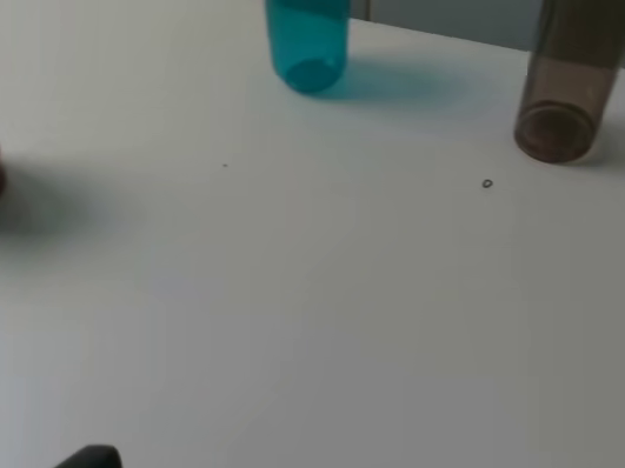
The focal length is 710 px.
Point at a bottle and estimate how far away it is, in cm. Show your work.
Position in the image: (307, 29)
Edge pixels: (271, 46), (346, 46)
Span in pixels = 346 - 271 = 75 px
Physical span ≈ 5.8 cm
Depth = focal length * physical span / span in pixels = 710 * 5.8 / 75 = 54.9 cm
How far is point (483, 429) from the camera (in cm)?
40.0
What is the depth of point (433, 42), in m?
0.649
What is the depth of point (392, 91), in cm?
60.5
